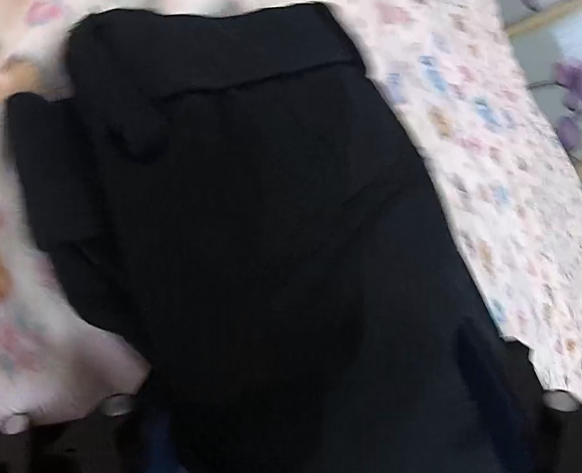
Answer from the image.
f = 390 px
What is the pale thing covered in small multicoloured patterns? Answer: It is a piece of printed fabric, spread out like a bed covering.
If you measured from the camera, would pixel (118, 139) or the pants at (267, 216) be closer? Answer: pixel (118, 139)
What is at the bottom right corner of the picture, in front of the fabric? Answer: It is part of a dark gripper with a pale, rounded fitting on it.
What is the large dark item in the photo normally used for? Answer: Wearing as clothing
